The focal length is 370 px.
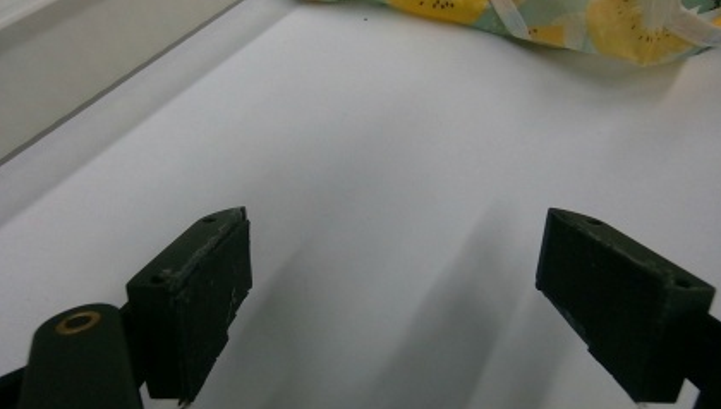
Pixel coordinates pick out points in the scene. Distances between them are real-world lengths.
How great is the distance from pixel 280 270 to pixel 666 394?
0.317ft

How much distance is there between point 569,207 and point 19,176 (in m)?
0.191

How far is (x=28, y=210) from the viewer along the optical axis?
0.121 metres

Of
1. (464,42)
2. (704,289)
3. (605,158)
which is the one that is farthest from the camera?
(464,42)

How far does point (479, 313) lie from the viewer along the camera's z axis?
0.116 metres

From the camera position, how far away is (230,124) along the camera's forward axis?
0.456ft

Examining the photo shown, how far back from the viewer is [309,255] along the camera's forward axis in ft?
0.396

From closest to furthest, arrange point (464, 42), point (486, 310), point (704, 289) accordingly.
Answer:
point (704, 289) < point (486, 310) < point (464, 42)

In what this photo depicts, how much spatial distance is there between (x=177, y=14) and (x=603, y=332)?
16.8 centimetres

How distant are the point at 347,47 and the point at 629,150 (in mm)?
121

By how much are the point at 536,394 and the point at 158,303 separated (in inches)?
4.09

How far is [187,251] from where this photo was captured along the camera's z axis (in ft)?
0.229

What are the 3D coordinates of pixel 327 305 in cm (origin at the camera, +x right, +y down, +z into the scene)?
(-1.0, 3.1, 11.5)

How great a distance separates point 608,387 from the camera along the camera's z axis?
10.9 cm

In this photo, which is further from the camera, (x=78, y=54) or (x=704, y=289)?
(x=78, y=54)

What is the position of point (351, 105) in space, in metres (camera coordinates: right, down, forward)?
(-0.004, -0.039, 0.146)

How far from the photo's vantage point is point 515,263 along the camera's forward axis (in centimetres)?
12.4

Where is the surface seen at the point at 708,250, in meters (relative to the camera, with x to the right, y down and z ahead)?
(0.123, 0.016, 0.130)

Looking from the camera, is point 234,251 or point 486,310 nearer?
point 234,251

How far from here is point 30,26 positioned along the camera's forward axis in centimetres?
10.5

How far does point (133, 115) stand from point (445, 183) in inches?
4.63

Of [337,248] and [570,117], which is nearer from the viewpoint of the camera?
[337,248]

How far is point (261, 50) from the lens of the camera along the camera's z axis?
6.09 inches
